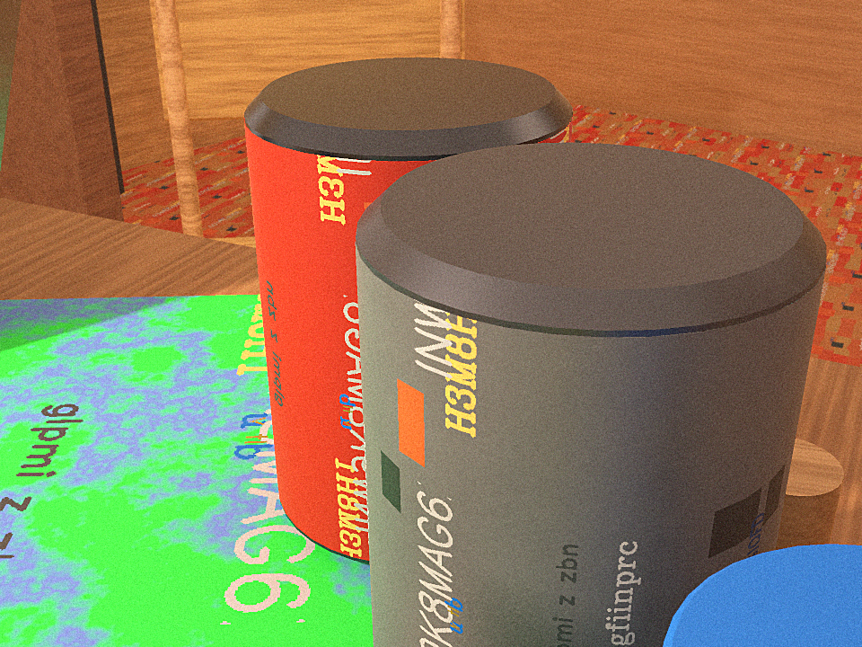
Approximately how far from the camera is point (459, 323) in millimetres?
139

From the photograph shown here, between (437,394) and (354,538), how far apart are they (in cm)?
10.8

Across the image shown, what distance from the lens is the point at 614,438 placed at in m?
0.140

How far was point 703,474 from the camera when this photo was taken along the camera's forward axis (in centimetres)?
14.6

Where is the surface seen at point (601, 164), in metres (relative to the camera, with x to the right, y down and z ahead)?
(0.030, -0.028, 0.181)

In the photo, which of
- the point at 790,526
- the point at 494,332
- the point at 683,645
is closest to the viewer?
the point at 683,645

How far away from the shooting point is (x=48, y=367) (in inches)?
13.51

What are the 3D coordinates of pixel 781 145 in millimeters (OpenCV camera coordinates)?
(1187, -603, 3465)

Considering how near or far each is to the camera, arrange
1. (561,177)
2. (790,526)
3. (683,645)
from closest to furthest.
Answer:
1. (683,645)
2. (561,177)
3. (790,526)

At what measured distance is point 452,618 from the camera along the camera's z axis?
164 mm

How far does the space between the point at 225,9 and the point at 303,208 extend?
4.088 feet

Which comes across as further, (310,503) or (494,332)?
(310,503)

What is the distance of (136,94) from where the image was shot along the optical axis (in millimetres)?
3236

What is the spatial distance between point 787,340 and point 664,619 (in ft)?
0.153

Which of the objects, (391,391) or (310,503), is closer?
(391,391)

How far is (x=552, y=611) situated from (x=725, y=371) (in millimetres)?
46

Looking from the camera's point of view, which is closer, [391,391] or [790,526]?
[391,391]

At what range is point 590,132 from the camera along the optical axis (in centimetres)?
361.8

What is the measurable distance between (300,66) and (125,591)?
4.077 ft

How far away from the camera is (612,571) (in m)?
0.150

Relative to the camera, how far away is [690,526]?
14.9 centimetres

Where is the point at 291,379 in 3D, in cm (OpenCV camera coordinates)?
(-3.2, 1.3, 23.6)
